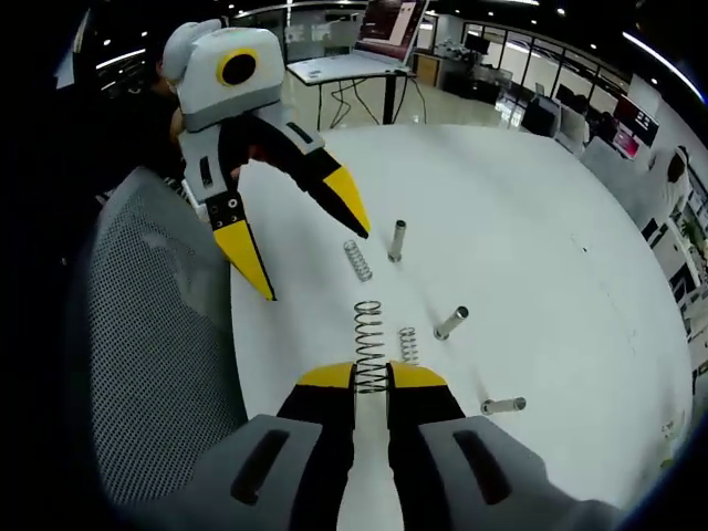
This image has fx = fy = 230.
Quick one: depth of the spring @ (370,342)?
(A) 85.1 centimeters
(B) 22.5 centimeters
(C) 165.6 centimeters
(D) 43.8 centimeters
(B)
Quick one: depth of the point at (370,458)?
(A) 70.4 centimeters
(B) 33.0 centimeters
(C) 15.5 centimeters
(C)
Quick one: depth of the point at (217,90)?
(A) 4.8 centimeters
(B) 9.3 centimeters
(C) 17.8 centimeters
(B)
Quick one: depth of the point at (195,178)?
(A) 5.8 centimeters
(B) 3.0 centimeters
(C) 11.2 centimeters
(C)
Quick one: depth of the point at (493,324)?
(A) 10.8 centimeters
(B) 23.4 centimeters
(B)
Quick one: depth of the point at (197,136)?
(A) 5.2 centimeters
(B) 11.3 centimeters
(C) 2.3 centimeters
(B)
